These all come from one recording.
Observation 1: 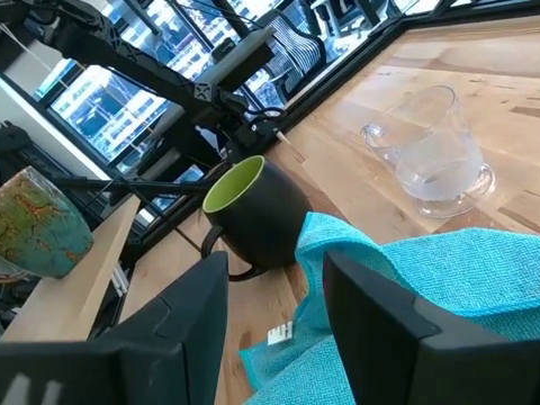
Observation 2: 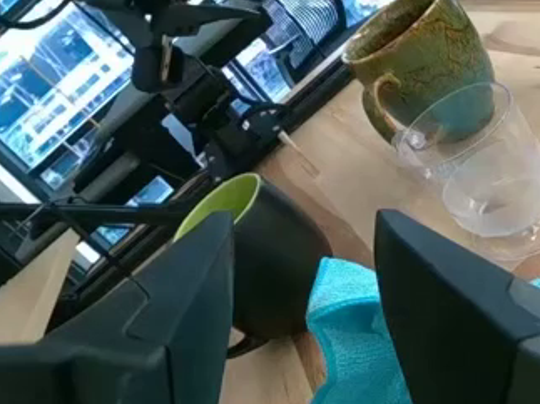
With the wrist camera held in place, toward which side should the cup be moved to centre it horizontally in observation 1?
right
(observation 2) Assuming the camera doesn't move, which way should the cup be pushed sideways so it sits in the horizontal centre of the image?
left
